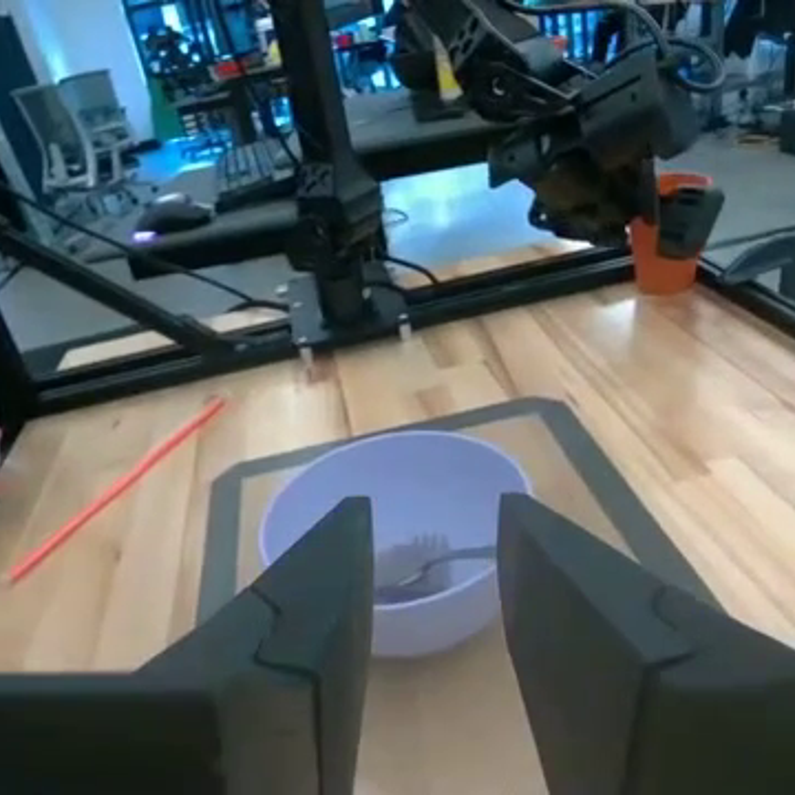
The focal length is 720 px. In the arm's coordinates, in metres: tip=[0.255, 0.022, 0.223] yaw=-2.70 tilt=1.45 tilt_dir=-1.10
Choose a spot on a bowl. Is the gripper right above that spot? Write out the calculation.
Bowl: at (433, 475)
Going straight down, the gripper lands: below the picture
Offset right in the picture ~ -0.008 m
Offset up in the picture ~ 0.287 m
Picture right, in the arm's axes = (cos(yaw), sin(yaw)) = (cos(-2.70), sin(-2.70)) = (-0.904, -0.427)
Picture up, in the arm's axes = (-sin(yaw), cos(yaw)) = (0.427, -0.904)
Move = offset right * picture right + offset up * picture up = -0.008 * (-0.904, -0.427) + 0.287 * (0.427, -0.904) = (0.130, -0.256) m
New position = tip + move = (0.255, 0.022) + (0.130, -0.256) = (0.385, -0.234) m
Length of the move = sqrt(0.130**2 + (-0.256)**2) = 0.287 m
Lined up (within 0.02 m)? 0.287 >= 0.02, so no
